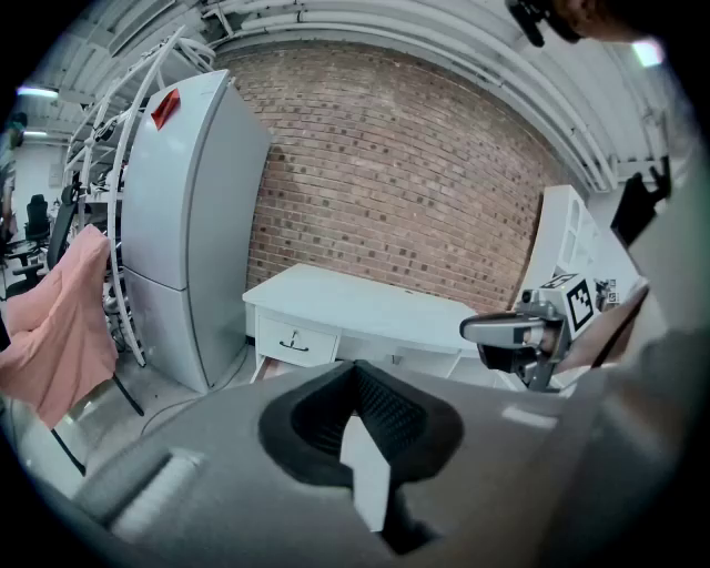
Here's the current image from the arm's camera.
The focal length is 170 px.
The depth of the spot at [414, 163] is 919 mm.
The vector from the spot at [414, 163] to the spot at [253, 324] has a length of 1640 mm.
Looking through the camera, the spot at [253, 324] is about 1182 mm away.
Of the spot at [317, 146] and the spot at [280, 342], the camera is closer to the spot at [280, 342].
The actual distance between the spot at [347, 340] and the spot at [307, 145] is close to 1323 mm.
